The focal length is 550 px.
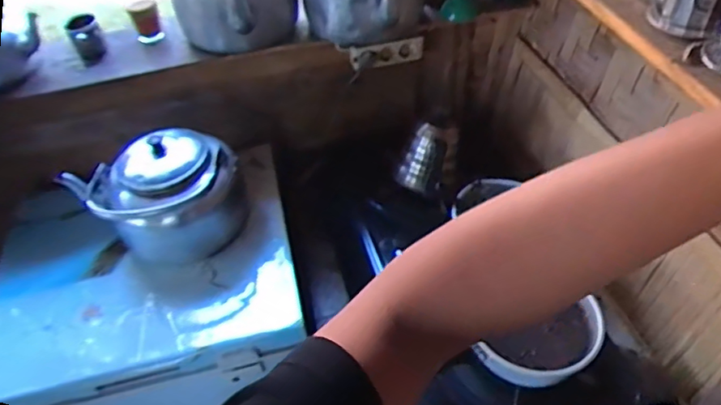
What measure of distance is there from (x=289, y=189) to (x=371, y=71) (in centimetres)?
35.3

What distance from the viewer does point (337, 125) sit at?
1318 mm

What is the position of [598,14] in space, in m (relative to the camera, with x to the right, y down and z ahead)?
(0.311, -0.245, 0.723)

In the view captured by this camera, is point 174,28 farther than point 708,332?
Yes

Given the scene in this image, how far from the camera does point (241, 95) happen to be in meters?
1.205

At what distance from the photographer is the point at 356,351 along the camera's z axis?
0.304 metres

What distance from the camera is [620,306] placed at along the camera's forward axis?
987 mm

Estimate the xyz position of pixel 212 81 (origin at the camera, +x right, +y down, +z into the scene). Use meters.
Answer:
(-0.304, -0.249, 1.136)

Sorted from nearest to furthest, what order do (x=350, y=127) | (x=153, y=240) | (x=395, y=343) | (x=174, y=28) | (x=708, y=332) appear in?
1. (x=395, y=343)
2. (x=708, y=332)
3. (x=153, y=240)
4. (x=174, y=28)
5. (x=350, y=127)

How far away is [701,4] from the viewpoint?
1.999 ft

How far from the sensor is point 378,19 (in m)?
1.006

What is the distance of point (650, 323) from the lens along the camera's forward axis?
3.090 ft

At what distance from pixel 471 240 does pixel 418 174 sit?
2.695 ft

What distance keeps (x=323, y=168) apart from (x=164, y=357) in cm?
59.6

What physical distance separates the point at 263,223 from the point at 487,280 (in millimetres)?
863

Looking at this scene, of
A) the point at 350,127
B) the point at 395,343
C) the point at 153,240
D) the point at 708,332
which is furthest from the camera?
the point at 350,127

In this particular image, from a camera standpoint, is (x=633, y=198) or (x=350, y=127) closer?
(x=633, y=198)

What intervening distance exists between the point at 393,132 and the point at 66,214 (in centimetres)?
77.5

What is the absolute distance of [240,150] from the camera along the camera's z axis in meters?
1.293

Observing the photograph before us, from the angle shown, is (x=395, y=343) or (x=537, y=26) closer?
(x=395, y=343)

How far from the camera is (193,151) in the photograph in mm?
1031

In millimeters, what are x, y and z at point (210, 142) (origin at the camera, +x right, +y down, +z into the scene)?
(-276, -110, 1017)

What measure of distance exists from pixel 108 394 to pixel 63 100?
56.5 centimetres
